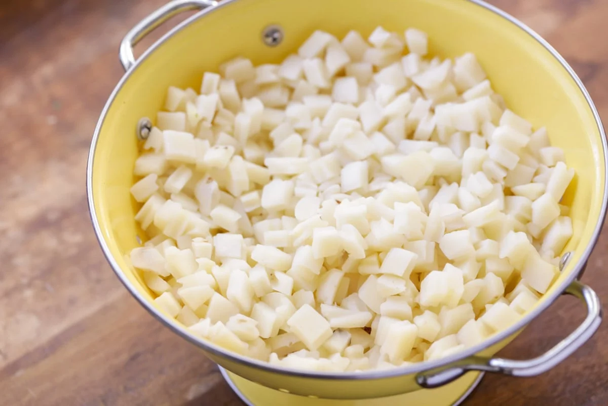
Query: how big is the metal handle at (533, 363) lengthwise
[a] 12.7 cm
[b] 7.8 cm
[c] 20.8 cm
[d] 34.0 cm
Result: b
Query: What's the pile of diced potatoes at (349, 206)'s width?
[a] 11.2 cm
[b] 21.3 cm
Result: b
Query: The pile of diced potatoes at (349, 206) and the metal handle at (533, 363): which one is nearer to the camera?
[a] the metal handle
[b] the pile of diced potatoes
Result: a
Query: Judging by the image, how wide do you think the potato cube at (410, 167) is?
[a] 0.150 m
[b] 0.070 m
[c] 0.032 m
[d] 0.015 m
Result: d
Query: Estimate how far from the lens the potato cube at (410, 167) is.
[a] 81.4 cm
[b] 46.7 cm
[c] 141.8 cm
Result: b
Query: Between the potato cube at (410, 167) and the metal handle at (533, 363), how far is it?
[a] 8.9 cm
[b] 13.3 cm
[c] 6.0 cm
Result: b
